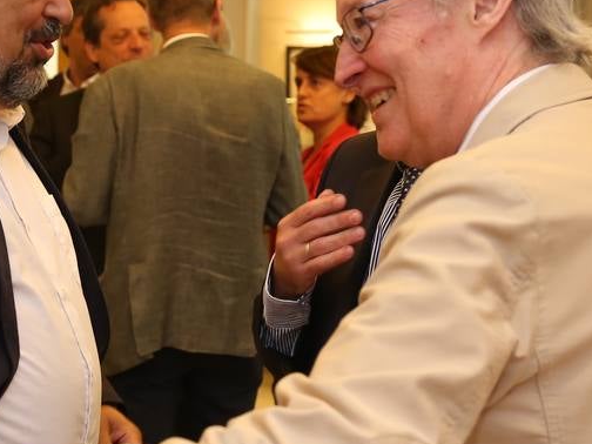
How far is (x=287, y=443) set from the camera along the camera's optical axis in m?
1.20

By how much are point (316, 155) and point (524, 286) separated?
10.4ft

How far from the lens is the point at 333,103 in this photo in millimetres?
4411

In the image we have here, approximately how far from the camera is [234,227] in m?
3.91

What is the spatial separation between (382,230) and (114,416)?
53 cm

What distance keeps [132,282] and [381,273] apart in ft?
8.30

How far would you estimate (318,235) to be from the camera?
2079 mm

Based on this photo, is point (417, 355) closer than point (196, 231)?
Yes

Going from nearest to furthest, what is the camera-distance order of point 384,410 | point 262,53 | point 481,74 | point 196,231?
point 384,410, point 481,74, point 196,231, point 262,53

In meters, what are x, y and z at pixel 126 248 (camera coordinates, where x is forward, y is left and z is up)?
(3.88, 0.48, -0.07)

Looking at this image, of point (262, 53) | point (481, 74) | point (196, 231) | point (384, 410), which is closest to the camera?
point (384, 410)

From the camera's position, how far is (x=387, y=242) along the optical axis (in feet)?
4.45

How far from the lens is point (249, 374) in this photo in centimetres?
391

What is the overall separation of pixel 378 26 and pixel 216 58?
8.07 feet

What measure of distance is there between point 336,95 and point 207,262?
2.69 ft

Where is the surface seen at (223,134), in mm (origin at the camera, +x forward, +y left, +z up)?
(3871, 202, 243)

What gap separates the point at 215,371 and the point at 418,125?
239 cm

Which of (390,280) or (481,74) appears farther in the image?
(481,74)

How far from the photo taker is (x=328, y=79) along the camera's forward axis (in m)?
4.35

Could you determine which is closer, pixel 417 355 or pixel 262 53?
pixel 417 355

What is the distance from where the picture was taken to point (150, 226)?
386cm

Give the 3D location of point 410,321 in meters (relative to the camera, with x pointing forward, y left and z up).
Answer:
(1.25, -0.10, -0.09)

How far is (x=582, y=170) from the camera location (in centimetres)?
136
